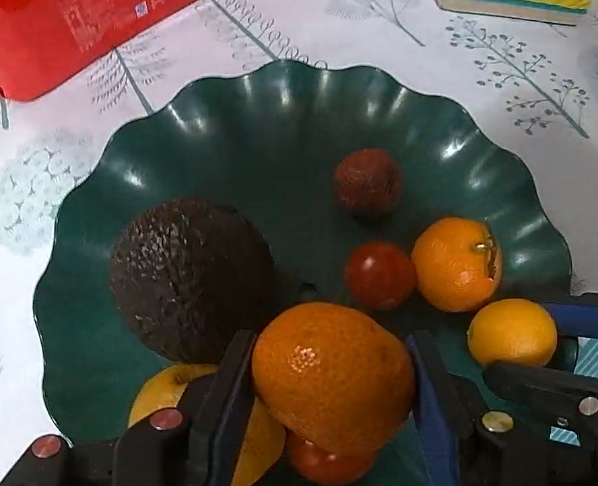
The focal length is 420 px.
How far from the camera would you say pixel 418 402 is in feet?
0.32

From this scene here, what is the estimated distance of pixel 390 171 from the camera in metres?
0.18

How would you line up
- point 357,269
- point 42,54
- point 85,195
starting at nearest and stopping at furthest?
point 357,269
point 85,195
point 42,54

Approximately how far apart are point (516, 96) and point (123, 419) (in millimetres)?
286

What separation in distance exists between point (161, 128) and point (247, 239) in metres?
0.09

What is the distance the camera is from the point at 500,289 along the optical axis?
0.571 feet

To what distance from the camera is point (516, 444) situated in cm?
6.5

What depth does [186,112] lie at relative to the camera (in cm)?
20.1

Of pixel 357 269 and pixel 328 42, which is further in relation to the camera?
pixel 328 42

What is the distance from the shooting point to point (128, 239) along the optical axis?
0.436 feet

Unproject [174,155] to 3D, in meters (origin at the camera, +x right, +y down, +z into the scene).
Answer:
(-0.063, -0.043, 0.199)

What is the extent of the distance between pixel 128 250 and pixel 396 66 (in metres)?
0.20

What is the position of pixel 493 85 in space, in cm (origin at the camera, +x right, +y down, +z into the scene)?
(12.5, -10.3, 23.5)

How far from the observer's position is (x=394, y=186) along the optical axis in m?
0.18

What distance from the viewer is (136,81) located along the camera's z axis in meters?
0.24

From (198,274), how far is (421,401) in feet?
0.26

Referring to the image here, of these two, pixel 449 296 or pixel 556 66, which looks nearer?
pixel 449 296

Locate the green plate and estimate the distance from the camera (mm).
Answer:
[464, 159], 192 mm
